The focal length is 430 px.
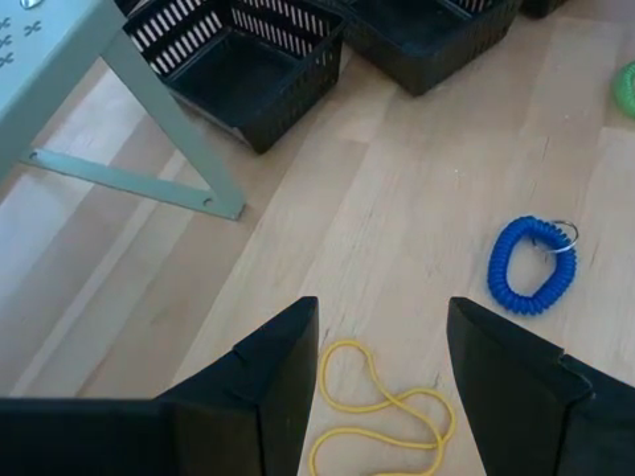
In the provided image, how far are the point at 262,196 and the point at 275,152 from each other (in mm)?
37

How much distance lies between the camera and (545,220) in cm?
24.6

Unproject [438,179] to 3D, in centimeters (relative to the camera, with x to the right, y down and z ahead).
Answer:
(7.9, -3.8, 27.3)

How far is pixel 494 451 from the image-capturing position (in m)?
0.078

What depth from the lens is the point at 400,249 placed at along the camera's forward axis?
10.13 inches

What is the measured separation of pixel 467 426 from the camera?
207 millimetres

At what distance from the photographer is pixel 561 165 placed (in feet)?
0.850

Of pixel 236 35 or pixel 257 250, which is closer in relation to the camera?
pixel 257 250

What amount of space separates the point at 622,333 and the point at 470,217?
0.330 ft

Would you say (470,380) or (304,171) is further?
(304,171)

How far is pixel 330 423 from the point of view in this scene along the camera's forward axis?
0.221 m

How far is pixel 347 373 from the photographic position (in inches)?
9.09

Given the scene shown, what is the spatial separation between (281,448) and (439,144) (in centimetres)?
25.3

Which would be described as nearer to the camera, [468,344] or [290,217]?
[468,344]

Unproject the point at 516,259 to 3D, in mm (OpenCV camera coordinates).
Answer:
(114, 13, 239)

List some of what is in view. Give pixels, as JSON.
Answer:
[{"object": "blue coil band", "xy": [531, 265]}, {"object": "yellow rubber band", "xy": [375, 405]}]

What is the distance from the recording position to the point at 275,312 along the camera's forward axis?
25.6 cm

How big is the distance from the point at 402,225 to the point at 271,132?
0.370 ft
